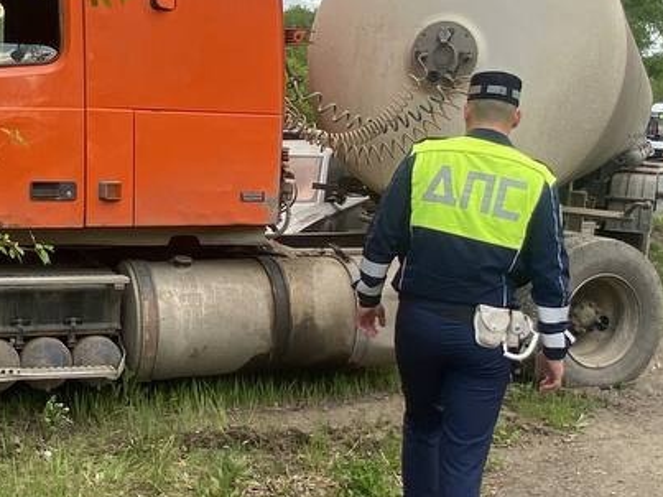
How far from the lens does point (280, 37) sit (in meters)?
5.34

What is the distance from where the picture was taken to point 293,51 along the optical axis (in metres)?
6.37

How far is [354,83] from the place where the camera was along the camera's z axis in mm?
5979

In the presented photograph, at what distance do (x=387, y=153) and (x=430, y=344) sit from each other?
98.1 inches

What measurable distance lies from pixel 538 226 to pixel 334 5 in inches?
110

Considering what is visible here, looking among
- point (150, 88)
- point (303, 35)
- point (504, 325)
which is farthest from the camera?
point (303, 35)

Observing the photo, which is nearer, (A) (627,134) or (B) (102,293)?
(B) (102,293)

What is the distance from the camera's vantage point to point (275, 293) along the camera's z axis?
222 inches

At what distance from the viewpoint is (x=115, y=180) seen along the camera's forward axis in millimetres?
5104

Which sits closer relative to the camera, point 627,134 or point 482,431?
point 482,431

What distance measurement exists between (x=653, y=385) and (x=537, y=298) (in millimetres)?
3405

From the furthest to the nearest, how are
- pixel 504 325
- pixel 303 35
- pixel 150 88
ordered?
pixel 303 35 > pixel 150 88 > pixel 504 325

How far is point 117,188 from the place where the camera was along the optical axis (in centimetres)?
511

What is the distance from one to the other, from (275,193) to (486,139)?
6.42 ft

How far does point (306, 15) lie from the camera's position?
6950 mm

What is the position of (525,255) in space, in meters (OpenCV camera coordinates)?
(0.64, 0.02, 3.67)

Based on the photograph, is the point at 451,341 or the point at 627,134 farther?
the point at 627,134

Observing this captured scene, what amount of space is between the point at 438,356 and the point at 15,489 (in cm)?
176

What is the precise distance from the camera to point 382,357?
5927 millimetres

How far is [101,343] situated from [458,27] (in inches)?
97.8

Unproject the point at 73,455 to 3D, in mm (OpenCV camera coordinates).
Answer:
(-1157, 920, 4753)

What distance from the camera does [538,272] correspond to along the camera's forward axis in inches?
146

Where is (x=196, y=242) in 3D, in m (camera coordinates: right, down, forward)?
(-0.71, -0.03, 5.61)
